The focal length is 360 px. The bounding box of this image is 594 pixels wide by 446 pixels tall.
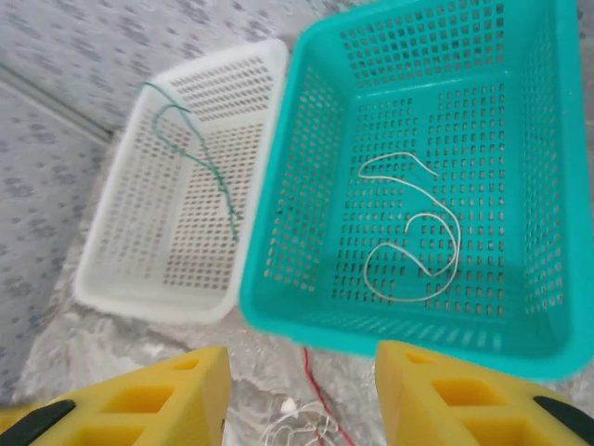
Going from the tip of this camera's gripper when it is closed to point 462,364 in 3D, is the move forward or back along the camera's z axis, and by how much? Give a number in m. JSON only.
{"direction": "back", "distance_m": 0.018}

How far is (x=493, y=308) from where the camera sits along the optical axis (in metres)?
0.324

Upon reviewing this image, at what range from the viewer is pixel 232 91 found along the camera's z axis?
52.8 centimetres

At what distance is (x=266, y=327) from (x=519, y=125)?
32.0 centimetres

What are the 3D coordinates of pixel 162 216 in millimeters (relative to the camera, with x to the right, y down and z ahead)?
(-207, -10, 553)

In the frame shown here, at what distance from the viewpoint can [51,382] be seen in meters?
0.575

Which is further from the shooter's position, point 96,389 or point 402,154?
point 402,154

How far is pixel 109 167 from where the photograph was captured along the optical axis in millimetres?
727

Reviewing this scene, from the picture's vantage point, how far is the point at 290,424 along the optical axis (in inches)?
14.83

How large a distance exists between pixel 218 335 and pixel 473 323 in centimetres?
29.6

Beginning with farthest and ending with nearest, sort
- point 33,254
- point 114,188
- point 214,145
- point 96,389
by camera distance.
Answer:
point 33,254
point 214,145
point 114,188
point 96,389

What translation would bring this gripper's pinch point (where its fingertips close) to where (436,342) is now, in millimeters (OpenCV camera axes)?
(97, 49, 161)

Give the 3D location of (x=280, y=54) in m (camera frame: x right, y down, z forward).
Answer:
(-0.021, -0.202, 0.432)

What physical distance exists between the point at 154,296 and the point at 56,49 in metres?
0.436

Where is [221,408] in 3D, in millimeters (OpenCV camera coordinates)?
(-18, 44, 86)

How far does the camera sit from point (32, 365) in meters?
0.613

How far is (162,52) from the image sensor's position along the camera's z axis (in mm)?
539

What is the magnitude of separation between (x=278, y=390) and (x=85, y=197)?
631mm

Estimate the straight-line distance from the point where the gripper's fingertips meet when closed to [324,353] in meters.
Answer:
0.311

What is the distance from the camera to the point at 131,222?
0.516m

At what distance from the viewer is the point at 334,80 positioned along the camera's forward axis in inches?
17.85

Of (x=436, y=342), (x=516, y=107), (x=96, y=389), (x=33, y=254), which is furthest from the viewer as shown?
(x=33, y=254)

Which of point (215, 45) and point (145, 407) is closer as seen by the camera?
point (145, 407)

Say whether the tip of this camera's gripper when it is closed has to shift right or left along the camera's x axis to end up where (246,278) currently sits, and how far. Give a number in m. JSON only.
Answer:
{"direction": "left", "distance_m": 0.049}

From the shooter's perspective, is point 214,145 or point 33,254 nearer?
point 214,145

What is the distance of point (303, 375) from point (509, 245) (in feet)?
0.803

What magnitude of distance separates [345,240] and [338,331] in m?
0.153
